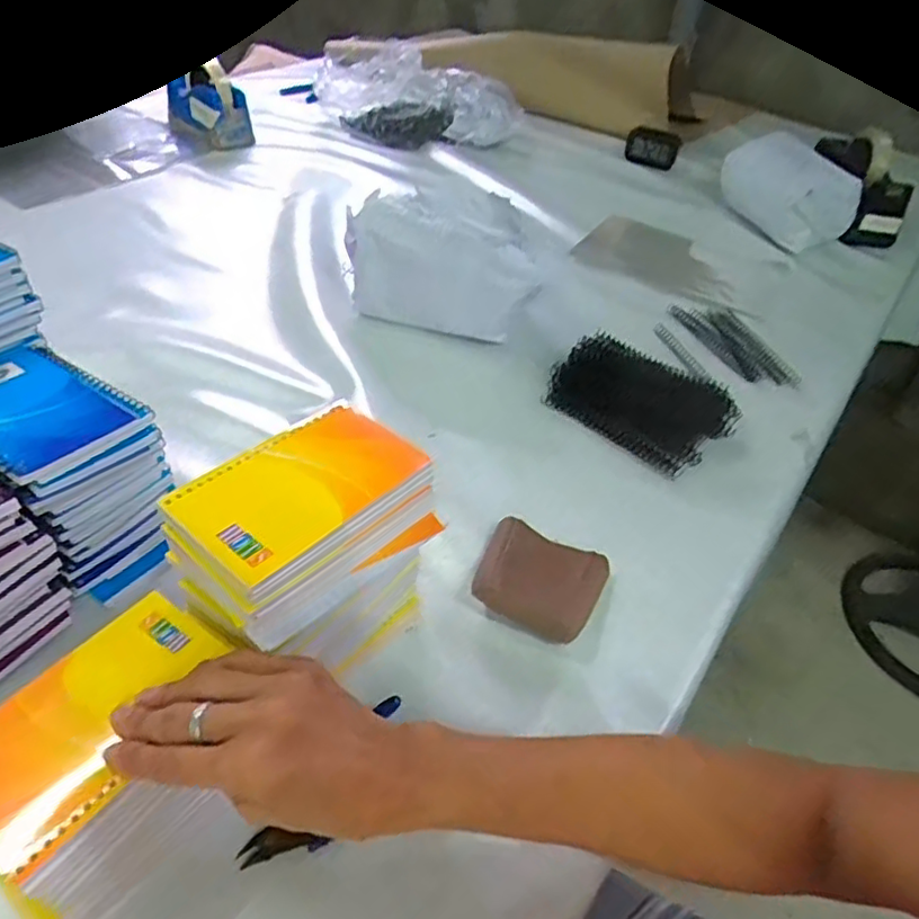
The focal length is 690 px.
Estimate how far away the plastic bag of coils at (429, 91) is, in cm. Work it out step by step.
Opposite edges: (313, 92), (515, 98)
Physical size ≈ 34.9 cm
Apparent size = sqrt((515 - 313)^2 + (98 - 92)^2) = 202 px
Distance = focal length * physical size / apparent size = 690 * 34.9 / 202 = 119.2 cm
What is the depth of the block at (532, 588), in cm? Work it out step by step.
Opposite edges: (482, 554), (595, 607)
Physical size ≈ 9.1 cm
Apparent size = sqrt((595 - 482)^2 + (607 - 554)^2) = 125 px
Distance = focal length * physical size / apparent size = 690 * 9.1 / 125 = 50.2 cm
